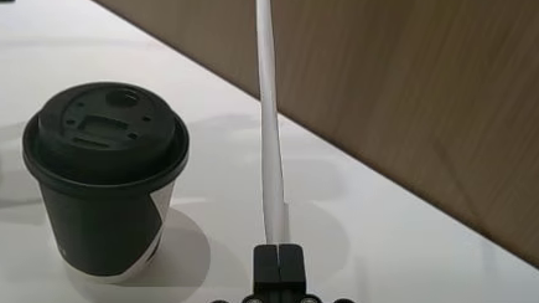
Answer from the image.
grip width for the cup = 79 mm
